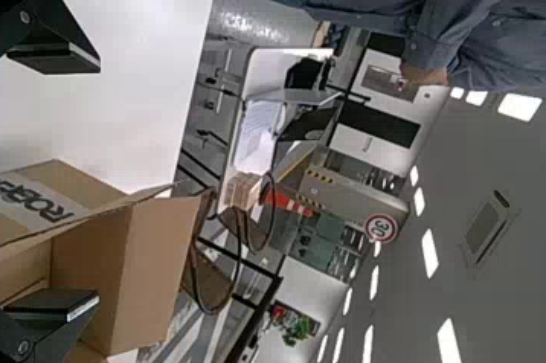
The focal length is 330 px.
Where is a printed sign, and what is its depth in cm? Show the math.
Pixel: (382, 228)
Endpoints: (365, 229), (397, 229)
Span in pixels = 397 - 365 = 32 px
Real span ~ 43.9 cm
Depth = focal length * real span / span in pixels = 330 * 43.9 / 32 = 452.7 cm
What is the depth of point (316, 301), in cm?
1017.6
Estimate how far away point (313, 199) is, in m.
8.166
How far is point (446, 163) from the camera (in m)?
6.250
